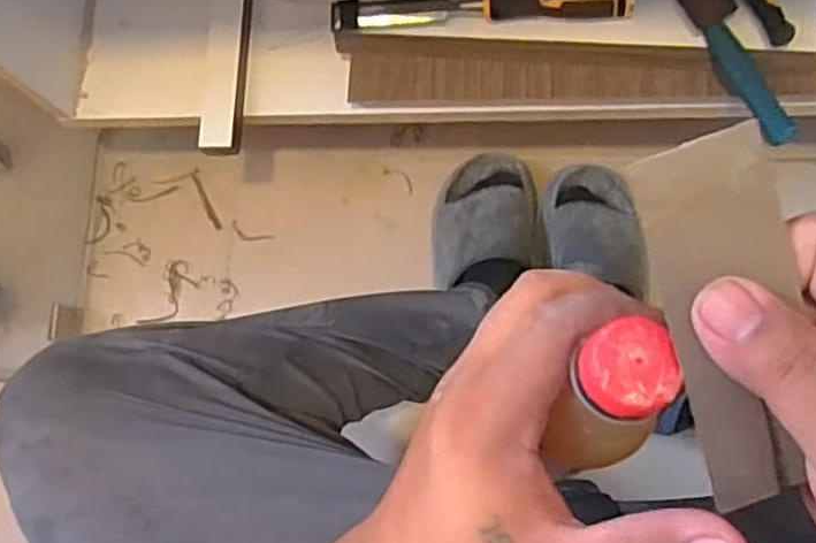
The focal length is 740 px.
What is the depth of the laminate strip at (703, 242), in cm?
22.2
